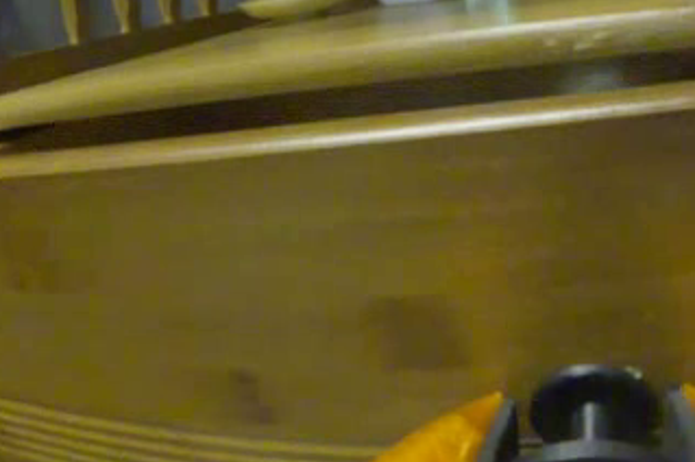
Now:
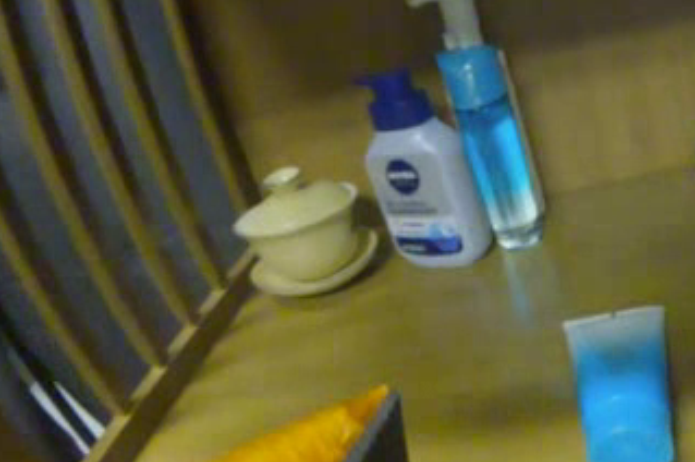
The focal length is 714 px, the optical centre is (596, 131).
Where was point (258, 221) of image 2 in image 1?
out of view
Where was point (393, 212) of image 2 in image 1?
out of view
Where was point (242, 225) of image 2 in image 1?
out of view
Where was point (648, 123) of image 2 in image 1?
out of view
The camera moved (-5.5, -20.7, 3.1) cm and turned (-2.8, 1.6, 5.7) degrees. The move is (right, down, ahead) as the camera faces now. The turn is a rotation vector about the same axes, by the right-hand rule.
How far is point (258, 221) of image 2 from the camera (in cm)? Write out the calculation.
In image 1: out of view, so can't triangulate
Depth by eye ~ 40.8 cm
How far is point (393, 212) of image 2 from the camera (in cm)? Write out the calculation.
In image 1: out of view, so can't triangulate
Depth by eye ~ 42.6 cm
